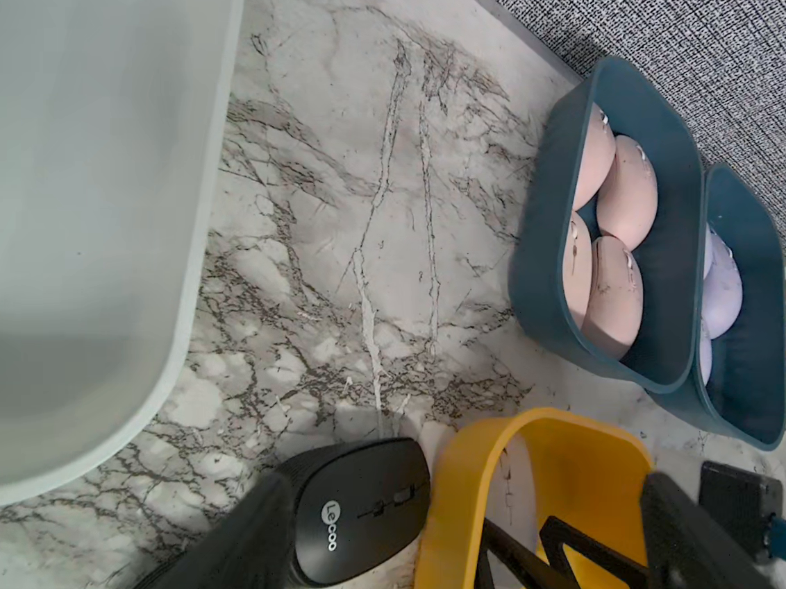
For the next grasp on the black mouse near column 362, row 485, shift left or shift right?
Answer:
Left!
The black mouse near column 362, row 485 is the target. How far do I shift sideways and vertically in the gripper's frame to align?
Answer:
Move the gripper 4.8 cm left and 12.7 cm down.
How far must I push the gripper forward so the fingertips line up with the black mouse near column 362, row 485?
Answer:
About 9.4 cm along the axis.
